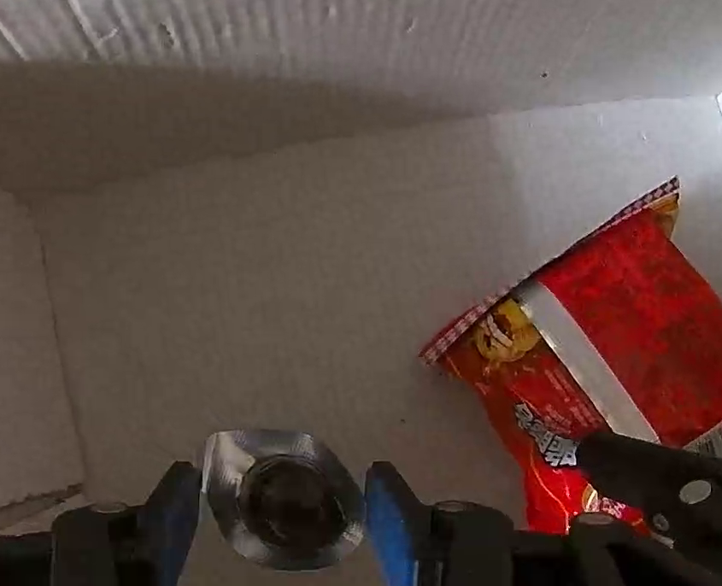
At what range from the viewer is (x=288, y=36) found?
6.01 inches

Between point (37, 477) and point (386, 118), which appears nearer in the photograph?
point (37, 477)

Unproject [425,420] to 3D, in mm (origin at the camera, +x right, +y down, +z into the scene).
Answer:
(22, 42, 209)

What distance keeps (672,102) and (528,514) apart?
0.558ft

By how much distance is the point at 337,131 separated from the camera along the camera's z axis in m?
0.214

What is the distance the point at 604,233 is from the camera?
0.603 feet

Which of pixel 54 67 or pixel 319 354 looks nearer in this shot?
pixel 54 67

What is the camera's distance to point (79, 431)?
0.196 meters

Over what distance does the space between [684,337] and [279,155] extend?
143 mm

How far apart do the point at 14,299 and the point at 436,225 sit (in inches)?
5.45

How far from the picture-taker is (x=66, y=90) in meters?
0.146

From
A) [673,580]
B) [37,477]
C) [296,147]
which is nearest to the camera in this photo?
[673,580]

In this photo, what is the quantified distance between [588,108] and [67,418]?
21.9 centimetres

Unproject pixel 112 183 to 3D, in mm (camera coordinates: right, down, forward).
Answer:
(-84, -39, 206)

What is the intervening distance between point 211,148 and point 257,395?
8.3cm

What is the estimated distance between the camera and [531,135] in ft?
0.740

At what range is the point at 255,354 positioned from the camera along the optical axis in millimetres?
207

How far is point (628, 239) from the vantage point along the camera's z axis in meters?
0.181

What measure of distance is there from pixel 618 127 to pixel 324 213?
0.120 m

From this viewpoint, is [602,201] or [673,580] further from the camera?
[602,201]

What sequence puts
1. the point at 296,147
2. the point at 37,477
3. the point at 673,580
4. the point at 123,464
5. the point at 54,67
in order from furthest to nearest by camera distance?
the point at 296,147 → the point at 123,464 → the point at 37,477 → the point at 54,67 → the point at 673,580

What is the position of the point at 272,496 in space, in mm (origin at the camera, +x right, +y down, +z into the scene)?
(-20, 48, 144)

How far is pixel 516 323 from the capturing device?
0.182 m
